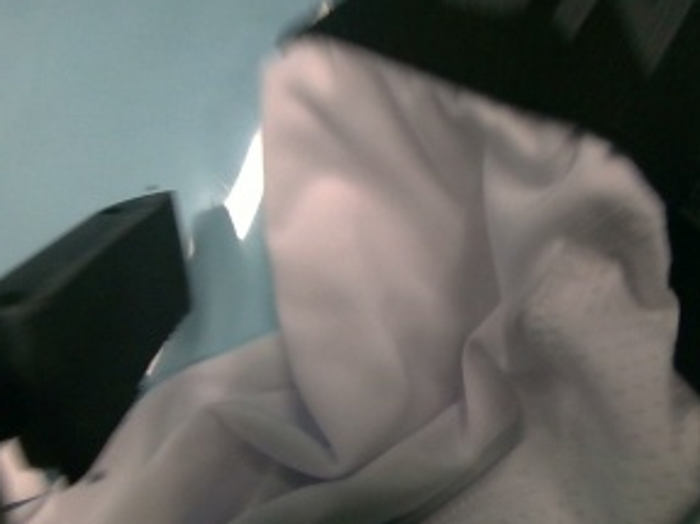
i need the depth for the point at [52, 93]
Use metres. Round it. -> 0.11 m.
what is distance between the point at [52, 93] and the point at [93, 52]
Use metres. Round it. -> 0.01 m.
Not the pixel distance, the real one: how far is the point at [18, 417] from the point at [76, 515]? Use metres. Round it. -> 0.04 m.
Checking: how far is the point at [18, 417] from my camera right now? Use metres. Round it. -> 0.06 m.
